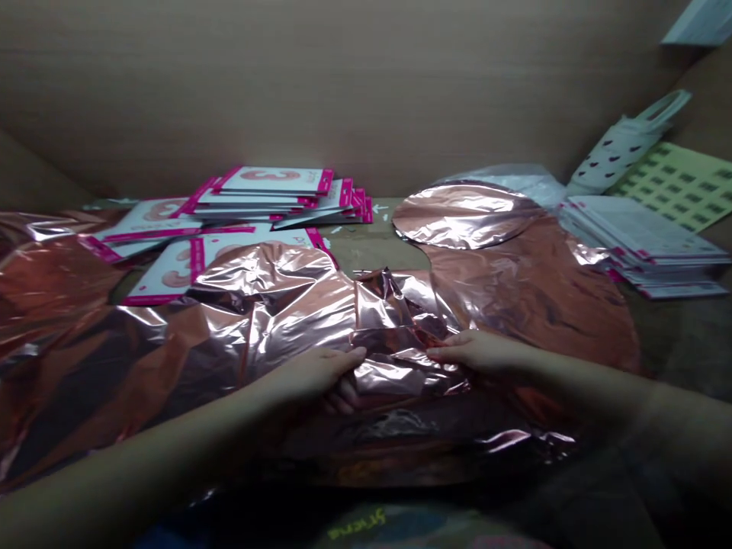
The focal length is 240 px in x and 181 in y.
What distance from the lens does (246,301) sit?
1.163ft

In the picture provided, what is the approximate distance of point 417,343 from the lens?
29.6 cm

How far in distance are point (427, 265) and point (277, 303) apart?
24.9cm

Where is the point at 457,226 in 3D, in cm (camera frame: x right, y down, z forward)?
(18.1, -12.5, 46.4)

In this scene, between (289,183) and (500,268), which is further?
(289,183)

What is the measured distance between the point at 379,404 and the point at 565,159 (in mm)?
713

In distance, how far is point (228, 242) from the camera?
426 millimetres

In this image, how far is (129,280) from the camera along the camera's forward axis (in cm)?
41.9

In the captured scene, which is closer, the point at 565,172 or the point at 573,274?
the point at 573,274

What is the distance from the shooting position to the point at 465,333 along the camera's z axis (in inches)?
10.27

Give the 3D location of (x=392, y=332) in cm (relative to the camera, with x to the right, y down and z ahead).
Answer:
(3.5, 9.7, 30.5)

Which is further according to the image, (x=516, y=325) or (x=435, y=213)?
(x=435, y=213)

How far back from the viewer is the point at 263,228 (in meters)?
0.48

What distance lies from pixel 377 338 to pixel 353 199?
1.198 feet

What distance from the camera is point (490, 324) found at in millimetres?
324

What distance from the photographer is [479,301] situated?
353 millimetres

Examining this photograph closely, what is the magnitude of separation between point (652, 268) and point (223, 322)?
25.09 inches

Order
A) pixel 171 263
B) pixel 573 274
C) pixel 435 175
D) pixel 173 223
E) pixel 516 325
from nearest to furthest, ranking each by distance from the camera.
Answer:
pixel 516 325, pixel 573 274, pixel 171 263, pixel 173 223, pixel 435 175

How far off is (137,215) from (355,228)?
39.2 cm

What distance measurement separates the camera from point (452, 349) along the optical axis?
0.26 m

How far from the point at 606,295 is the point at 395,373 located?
0.37m

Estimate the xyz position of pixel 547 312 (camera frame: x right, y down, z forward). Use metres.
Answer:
(0.268, 0.075, 0.334)

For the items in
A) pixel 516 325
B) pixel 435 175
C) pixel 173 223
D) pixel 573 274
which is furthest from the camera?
pixel 435 175
